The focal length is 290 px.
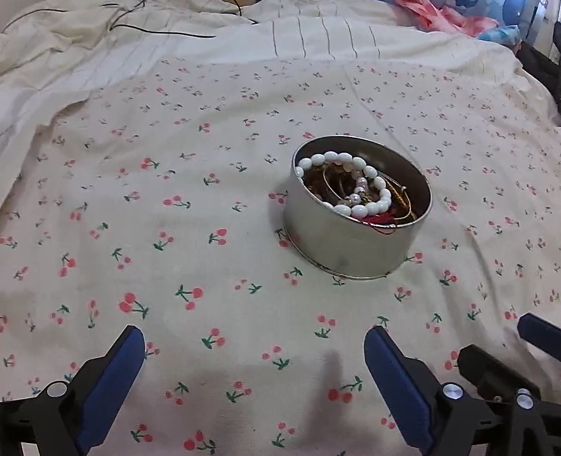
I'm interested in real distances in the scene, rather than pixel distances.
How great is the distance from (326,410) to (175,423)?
0.250ft

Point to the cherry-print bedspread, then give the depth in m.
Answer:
(206, 205), 0.198 m

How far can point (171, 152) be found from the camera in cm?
25.4

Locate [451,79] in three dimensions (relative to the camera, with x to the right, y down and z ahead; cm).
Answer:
(31.9, -27.5, 42.0)

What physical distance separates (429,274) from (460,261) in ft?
0.11

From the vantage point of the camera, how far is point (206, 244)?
17.7 cm

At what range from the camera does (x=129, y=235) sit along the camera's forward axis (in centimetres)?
16.9

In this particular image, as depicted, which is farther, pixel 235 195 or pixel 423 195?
pixel 235 195

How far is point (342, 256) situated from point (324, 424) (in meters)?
0.10

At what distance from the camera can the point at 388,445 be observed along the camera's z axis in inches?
4.45

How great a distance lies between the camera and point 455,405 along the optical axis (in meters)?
0.06

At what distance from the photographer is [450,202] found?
22.5 cm

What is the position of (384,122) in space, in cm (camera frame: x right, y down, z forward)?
(12.1, -12.1, 30.7)

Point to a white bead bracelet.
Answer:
(349,182)

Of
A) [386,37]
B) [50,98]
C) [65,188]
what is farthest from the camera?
[386,37]

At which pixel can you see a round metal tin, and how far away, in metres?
(354, 244), 0.161 metres

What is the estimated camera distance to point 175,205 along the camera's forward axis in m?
0.19

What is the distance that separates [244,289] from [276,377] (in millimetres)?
53

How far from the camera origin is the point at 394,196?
194 millimetres
